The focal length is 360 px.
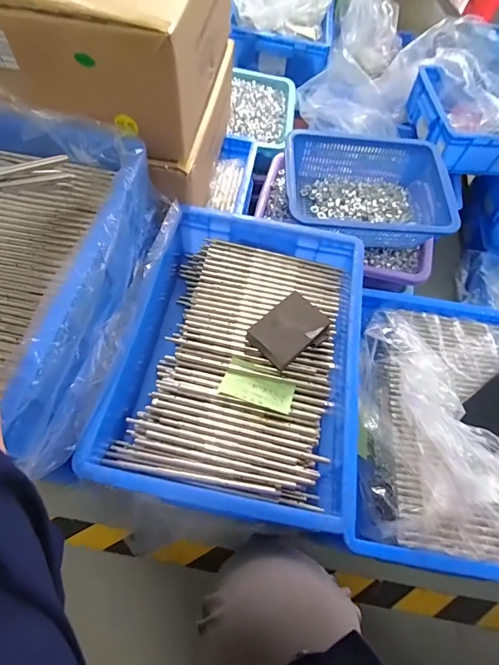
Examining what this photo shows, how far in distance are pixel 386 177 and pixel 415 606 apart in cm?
85.6

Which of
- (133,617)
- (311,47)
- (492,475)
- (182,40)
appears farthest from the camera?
(311,47)

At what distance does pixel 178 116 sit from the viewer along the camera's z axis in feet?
1.516

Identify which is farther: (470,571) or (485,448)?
(485,448)

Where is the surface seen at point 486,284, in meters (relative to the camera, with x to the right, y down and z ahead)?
(0.601, -0.121, 0.943)

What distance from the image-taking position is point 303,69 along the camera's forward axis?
3.498ft

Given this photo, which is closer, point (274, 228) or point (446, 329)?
point (274, 228)

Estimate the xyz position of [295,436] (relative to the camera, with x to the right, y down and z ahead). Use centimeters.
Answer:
(5.6, 12.9, 44.7)

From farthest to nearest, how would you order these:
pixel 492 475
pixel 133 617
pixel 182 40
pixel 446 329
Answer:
pixel 133 617
pixel 446 329
pixel 492 475
pixel 182 40

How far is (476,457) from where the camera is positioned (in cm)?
50.9

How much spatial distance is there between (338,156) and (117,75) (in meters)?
0.493

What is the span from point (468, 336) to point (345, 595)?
0.450 m

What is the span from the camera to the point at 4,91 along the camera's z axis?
43.7 cm

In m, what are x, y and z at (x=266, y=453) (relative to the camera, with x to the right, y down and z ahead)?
(0.020, 0.146, 0.436)

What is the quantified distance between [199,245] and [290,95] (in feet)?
2.165

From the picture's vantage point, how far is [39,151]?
1.571 feet

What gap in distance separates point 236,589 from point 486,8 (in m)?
2.302

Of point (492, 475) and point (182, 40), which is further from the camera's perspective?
point (492, 475)

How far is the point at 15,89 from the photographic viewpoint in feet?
1.439

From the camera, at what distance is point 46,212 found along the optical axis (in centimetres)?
44.3

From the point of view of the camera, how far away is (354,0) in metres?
1.126

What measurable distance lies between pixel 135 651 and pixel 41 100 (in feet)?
3.111

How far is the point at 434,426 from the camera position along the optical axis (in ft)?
1.668
